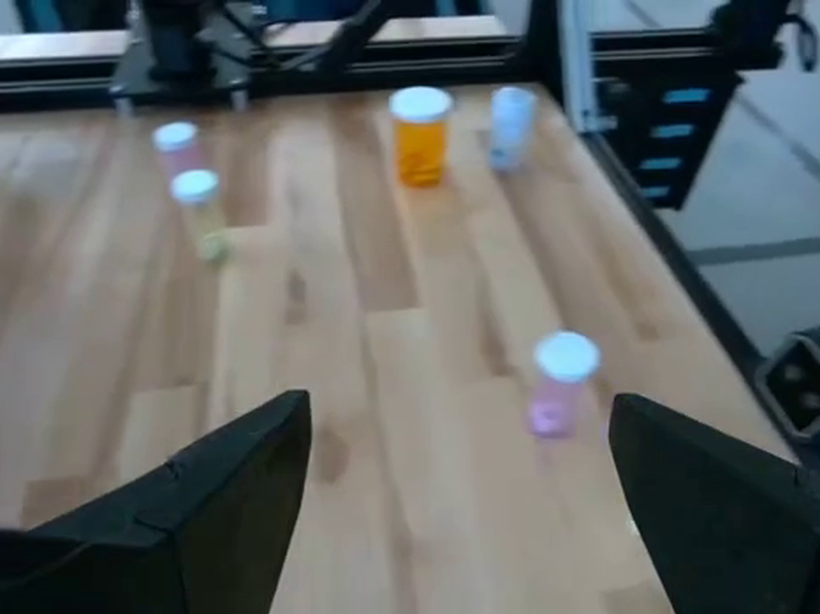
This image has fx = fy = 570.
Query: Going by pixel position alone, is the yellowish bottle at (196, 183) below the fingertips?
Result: no
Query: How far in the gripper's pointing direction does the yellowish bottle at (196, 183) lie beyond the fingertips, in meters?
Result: ~0.269 m
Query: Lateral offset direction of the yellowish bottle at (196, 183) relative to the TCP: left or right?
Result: left
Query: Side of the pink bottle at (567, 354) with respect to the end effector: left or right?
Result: right
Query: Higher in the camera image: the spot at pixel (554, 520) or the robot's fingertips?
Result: the robot's fingertips
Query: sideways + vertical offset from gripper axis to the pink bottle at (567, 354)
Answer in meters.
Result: 0.060 m right, 0.053 m down
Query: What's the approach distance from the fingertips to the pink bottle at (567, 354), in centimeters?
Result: ~15.6 cm
